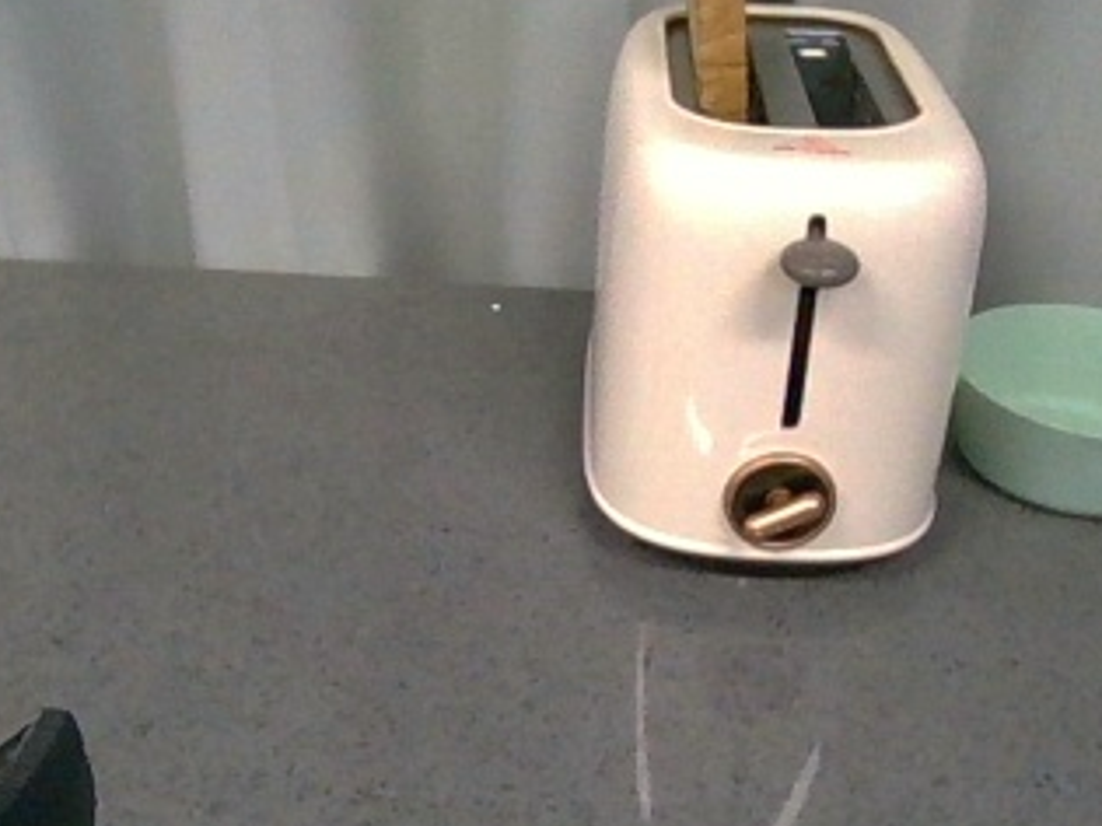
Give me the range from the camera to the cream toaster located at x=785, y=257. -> It's roughly 43.8 centimetres from the lens.
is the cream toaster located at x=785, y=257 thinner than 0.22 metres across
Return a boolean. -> True
